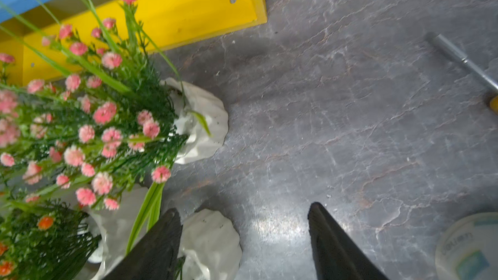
Prompt: Exercise: find the lateral displacement from the fingertips to the yellow-handled screwdriver at [441, 42].
1. 20.3 cm left
2. 20.3 cm right
Response: 2.

Prompt: To get my fingers lined up with the end pink plant at [161, 174], which way and how far do I move sideways?
1. 5.0 cm left
2. 5.0 cm right
Response: 1.

Prompt: how far is the yellow-handled screwdriver at [441, 42] in front of gripper along the direction its pointing
1. 27.3 cm
2. 14.0 cm
3. 7.2 cm
Response: 2.

Prompt: Which direction along each gripper axis, and how far, to get the fingertips on the white pot at [211, 249]?
1. 3.2 cm left, then 11.5 cm up, then 5.4 cm forward
2. 3.2 cm right, then 11.5 cm up, then 5.4 cm forward
3. 3.2 cm left, then 11.5 cm down, then 5.4 cm forward
4. 3.2 cm right, then 11.5 cm down, then 5.4 cm forward
Response: 3.

Prompt: The end pink plant at [161, 174] — depth?
1. 5.4 cm
2. 11.6 cm
Response: 2.

